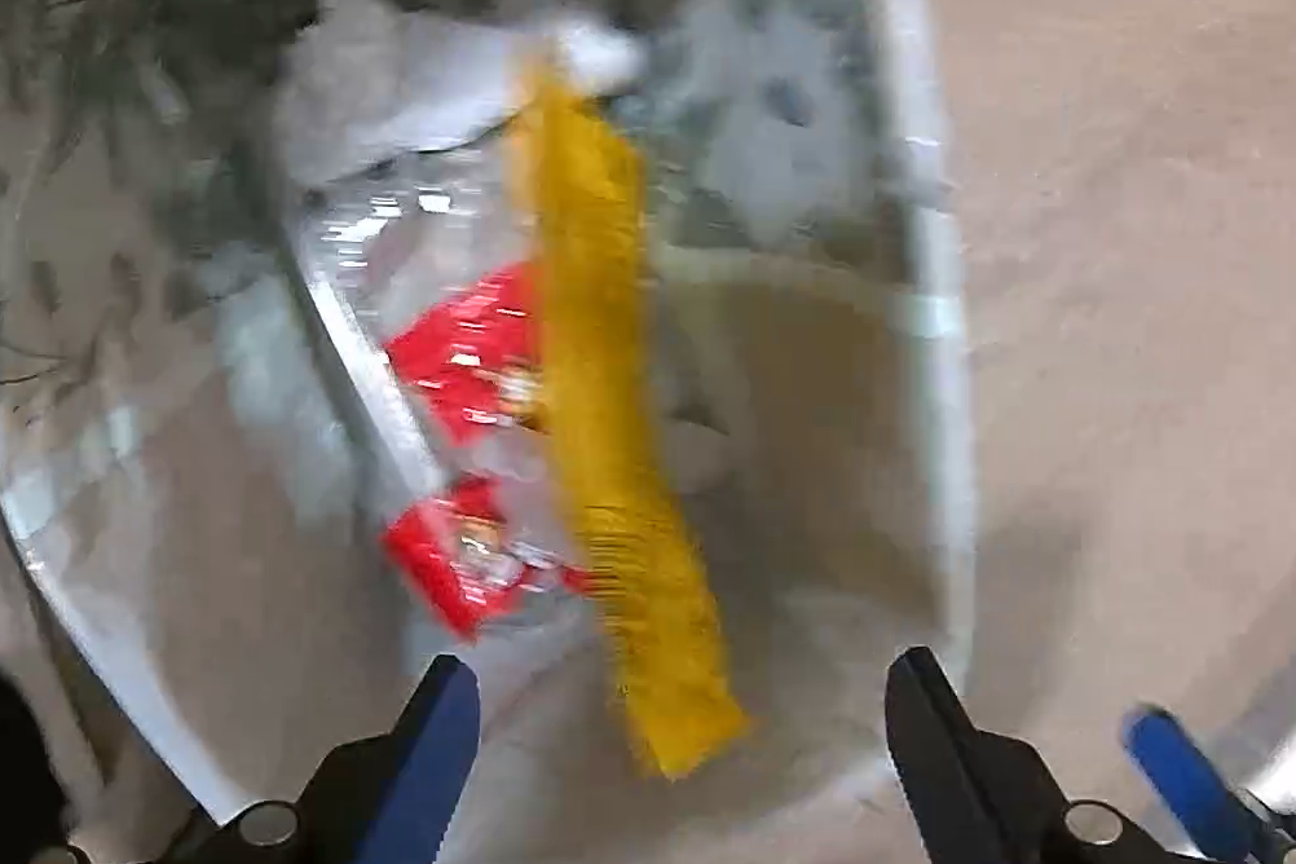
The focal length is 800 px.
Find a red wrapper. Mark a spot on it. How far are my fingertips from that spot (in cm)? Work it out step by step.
Where the fingertips would meet: pixel (674, 675), depth ≈ 13.1 cm
Red wrapper: pixel (470, 364), depth ≈ 27.8 cm
Forward = object depth − fingertip depth = 27.8 − 13.1 = 14.7 cm
Right of the fingertips ≈ -7.4 cm
Down from the fingertips ≈ -7.2 cm
Distance = √(forward² + right² + down²) = √(14.7² + (-7.4)² + (-7.2)²) = 18.0 cm
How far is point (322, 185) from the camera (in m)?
0.240
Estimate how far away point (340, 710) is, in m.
0.236
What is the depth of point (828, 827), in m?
0.481
